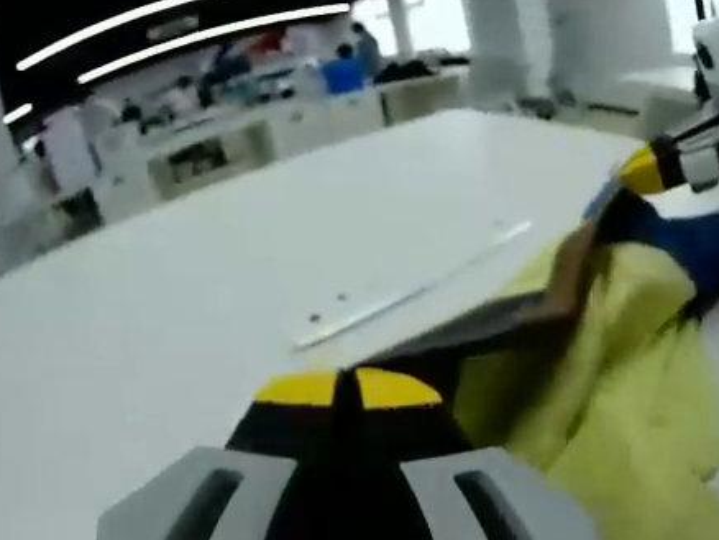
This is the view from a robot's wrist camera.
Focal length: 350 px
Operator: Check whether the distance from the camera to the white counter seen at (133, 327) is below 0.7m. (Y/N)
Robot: Y.
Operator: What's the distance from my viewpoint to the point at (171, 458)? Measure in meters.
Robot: 0.187m.
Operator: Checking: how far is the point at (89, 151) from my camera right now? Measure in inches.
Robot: I'd estimate 56.1in.
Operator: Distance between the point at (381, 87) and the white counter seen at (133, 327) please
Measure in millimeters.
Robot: Best guess: 2240mm.
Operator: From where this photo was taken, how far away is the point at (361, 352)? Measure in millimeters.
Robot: Close to 254mm.
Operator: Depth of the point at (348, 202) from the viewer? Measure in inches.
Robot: Its depth is about 19.5in.
